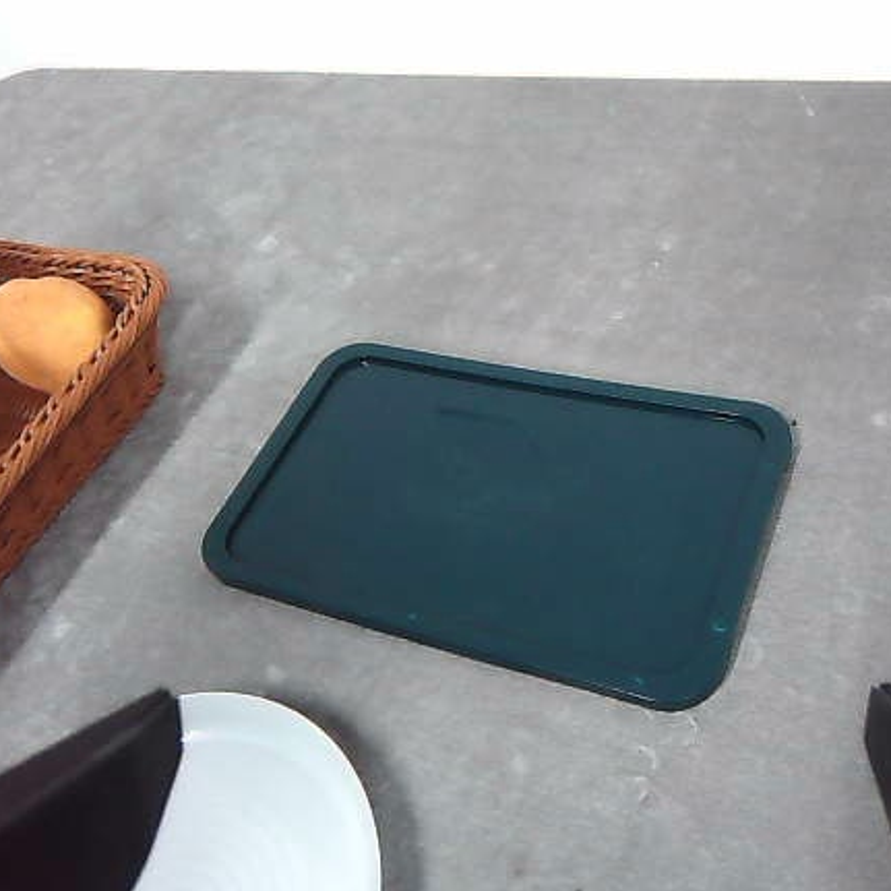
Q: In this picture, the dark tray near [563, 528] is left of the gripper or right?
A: Right
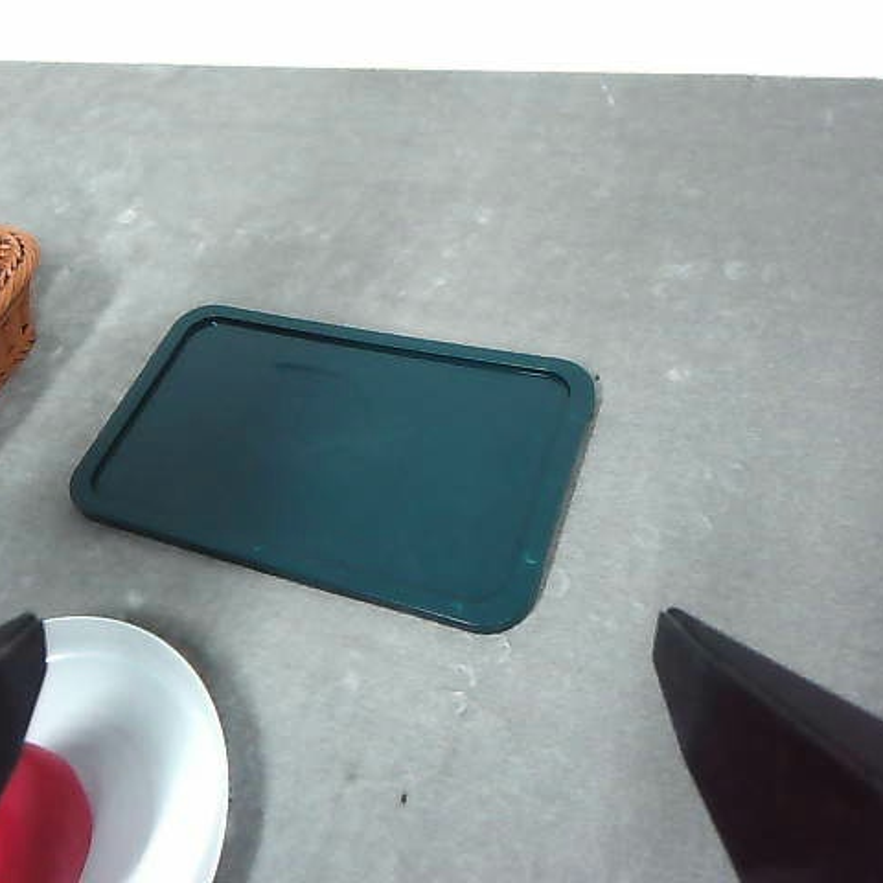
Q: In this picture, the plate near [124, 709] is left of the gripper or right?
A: Left
